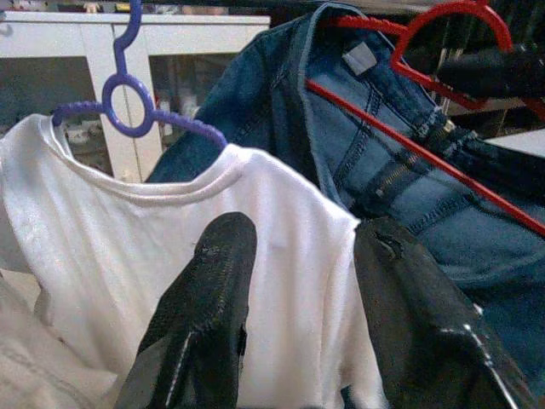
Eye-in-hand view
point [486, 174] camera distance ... 12.0 inches
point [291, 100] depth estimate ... 11.0 inches
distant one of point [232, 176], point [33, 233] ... point [33, 233]
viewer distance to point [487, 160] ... 12.0 inches
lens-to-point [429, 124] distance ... 12.6 inches
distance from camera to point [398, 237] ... 3.2 inches
